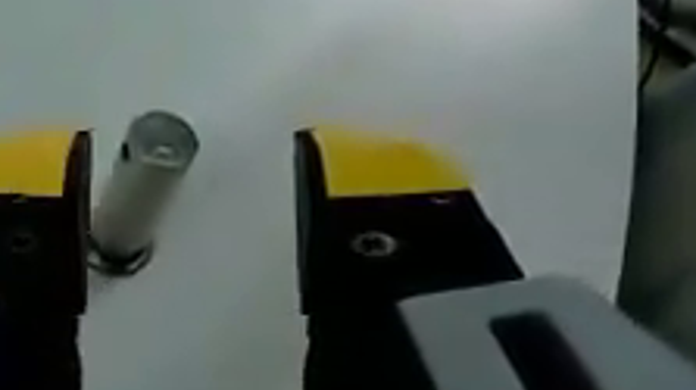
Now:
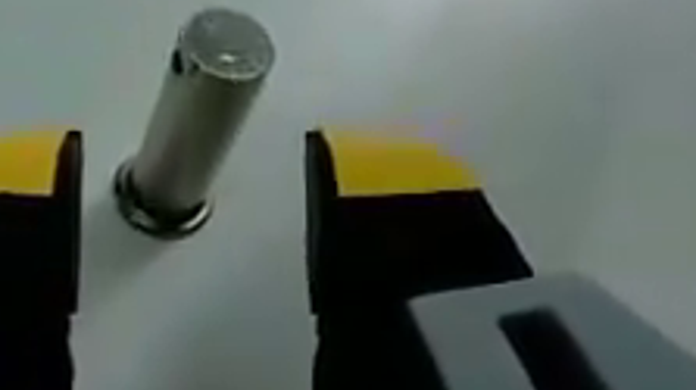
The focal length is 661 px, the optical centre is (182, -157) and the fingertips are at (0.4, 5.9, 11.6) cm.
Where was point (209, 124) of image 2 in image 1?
[148, 196]
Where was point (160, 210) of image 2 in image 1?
[110, 254]
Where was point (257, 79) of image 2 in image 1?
[184, 166]
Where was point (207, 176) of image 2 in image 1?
[146, 231]
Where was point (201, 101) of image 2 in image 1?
[142, 180]
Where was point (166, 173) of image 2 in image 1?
[116, 226]
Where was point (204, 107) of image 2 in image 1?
[144, 185]
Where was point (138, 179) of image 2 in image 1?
[94, 228]
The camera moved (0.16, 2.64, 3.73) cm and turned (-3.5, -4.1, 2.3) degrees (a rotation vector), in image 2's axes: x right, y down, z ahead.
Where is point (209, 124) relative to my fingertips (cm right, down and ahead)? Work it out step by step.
Same point in image 1: (148, 196)
Lens distortion: too large to triangulate
Estimated depth ≈ 12.6 cm
Right of the camera ≈ 0.5 cm
Down from the camera ≈ 5.7 cm
Offset = (right, down, depth) - fingertips = (0.5, 5.7, 12.6) - (0.4, 5.9, 11.6) = (0.1, -0.2, 1.0) cm
Would the fingertips close on that exact spot? maybe
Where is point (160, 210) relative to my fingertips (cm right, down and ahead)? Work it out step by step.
Same point in image 1: (110, 254)
Lens distortion: too large to triangulate
Estimated depth ≈ 14.5 cm
Right of the camera ≈ -0.5 cm
Down from the camera ≈ 9.1 cm
Offset = (right, down, depth) - fingertips = (-0.5, 9.1, 14.5) - (0.4, 5.9, 11.6) = (-0.9, 3.2, 2.9) cm
Would the fingertips close on that exact spot? no
